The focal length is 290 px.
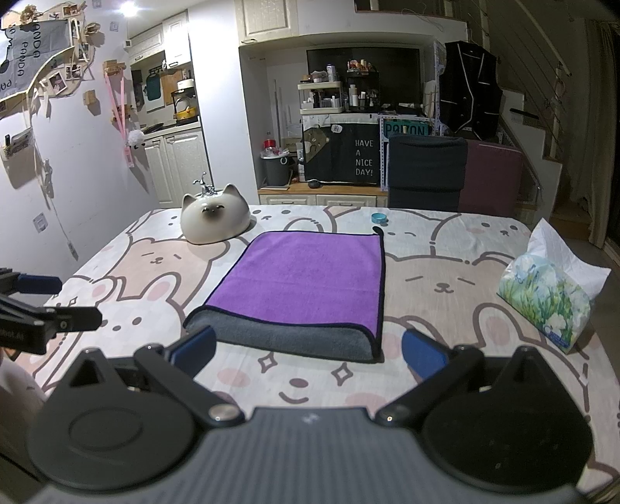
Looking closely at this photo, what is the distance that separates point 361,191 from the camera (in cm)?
224.9

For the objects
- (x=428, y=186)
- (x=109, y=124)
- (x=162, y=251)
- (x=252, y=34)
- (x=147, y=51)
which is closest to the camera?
(x=162, y=251)

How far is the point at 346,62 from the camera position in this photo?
6.100ft

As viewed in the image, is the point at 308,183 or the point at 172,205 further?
the point at 172,205

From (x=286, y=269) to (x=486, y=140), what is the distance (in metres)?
1.986

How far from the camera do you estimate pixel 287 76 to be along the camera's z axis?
2193 millimetres

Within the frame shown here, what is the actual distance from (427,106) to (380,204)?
0.916 m

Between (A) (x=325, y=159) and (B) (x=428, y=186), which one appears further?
(A) (x=325, y=159)

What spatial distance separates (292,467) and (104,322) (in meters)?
0.578

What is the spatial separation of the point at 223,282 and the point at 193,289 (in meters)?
0.064

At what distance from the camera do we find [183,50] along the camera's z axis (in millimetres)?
1779

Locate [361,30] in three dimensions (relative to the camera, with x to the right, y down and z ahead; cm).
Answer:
(35.2, -160.6, 147.9)

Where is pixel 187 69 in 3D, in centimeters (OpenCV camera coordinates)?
(-119.1, -189.2, 214.6)

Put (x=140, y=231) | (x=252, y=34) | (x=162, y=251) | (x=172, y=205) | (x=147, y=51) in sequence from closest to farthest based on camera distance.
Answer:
(x=162, y=251) → (x=140, y=231) → (x=252, y=34) → (x=147, y=51) → (x=172, y=205)

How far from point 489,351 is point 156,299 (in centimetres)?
58.7

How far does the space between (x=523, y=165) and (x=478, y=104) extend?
630mm

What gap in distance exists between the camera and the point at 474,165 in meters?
1.639

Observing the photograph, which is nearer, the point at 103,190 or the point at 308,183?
the point at 103,190

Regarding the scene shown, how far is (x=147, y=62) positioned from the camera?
6.856ft

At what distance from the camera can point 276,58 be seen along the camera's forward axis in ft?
6.897

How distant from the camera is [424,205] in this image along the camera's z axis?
4.328 feet

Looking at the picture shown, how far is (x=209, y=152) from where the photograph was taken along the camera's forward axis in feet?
7.517

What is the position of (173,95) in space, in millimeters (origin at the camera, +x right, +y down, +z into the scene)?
(-1265, -1555, 2107)
